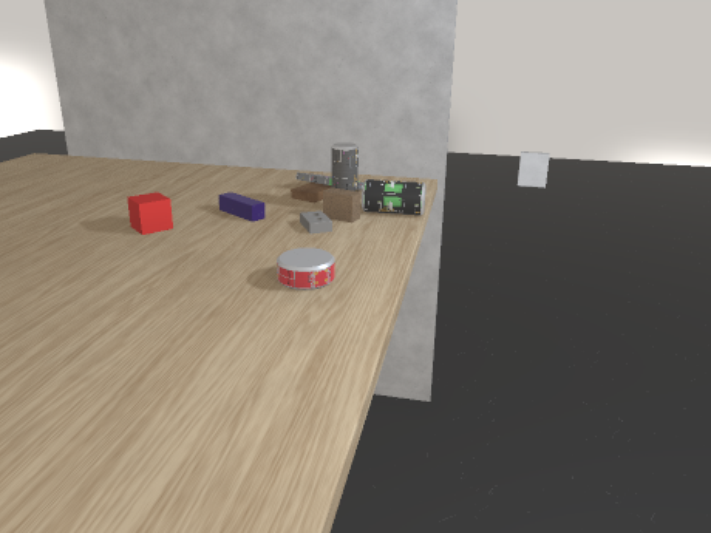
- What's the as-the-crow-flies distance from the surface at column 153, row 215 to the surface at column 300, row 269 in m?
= 0.368
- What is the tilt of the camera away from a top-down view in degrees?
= 67
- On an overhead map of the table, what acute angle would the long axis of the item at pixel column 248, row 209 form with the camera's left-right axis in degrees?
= 43
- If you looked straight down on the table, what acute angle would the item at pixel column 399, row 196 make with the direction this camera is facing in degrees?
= 81
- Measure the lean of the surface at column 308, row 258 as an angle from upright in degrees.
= 90
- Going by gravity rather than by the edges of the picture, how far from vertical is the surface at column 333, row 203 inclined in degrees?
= 0
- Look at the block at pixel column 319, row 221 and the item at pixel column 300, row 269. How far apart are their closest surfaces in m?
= 0.156
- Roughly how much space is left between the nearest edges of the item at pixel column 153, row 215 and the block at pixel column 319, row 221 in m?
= 0.232
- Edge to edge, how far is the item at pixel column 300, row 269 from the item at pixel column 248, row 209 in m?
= 0.246
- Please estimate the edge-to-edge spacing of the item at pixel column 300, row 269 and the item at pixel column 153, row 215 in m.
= 0.297
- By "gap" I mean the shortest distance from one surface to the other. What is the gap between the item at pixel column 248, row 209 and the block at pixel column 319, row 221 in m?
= 0.073
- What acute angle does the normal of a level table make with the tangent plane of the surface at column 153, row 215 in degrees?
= 0
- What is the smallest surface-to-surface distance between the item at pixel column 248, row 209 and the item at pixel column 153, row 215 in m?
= 0.119
